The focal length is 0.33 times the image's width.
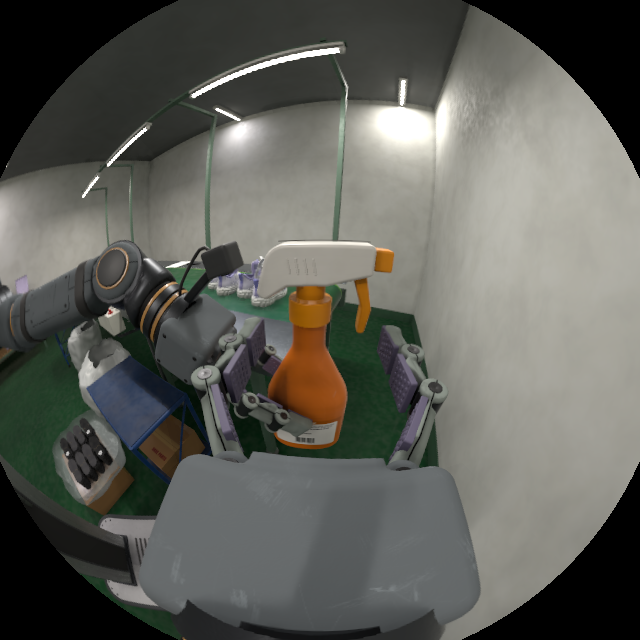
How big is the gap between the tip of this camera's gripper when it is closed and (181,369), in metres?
0.124

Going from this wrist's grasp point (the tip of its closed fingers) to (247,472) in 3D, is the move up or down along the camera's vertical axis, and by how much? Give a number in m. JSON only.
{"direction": "down", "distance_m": 0.021}

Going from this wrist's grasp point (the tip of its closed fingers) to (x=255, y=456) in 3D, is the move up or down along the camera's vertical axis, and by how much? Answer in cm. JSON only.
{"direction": "down", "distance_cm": 2.2}

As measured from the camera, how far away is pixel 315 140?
6.205 ft

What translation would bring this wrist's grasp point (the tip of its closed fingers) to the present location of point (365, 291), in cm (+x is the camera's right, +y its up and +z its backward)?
(3.2, 3.6, -1.1)

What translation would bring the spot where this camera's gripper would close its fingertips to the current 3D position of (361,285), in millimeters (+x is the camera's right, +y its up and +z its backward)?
(28, 40, -9)

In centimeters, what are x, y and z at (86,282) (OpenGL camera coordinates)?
(-23.2, 3.7, -11.3)

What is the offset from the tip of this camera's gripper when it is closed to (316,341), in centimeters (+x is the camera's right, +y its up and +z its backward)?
(-0.4, -0.1, -2.6)

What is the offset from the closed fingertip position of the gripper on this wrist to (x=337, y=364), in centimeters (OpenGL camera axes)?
(14.5, -35.6, -158.9)

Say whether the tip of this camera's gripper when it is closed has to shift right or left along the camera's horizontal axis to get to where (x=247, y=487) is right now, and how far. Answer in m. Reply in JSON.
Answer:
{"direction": "left", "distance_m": 0.018}

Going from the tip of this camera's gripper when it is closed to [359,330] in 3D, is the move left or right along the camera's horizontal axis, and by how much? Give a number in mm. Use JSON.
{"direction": "right", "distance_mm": 30}

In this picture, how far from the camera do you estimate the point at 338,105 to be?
159.2 cm

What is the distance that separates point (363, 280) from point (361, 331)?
4.2 cm

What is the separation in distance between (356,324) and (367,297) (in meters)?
0.027

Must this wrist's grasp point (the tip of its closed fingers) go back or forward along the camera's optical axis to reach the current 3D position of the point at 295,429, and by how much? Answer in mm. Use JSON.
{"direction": "forward", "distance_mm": 37}

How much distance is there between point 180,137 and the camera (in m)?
2.011

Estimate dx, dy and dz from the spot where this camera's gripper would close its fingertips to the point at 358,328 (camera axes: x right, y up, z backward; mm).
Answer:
(29, 9, -25)

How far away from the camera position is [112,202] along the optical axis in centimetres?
213.1

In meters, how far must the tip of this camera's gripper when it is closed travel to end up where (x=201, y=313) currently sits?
0.118
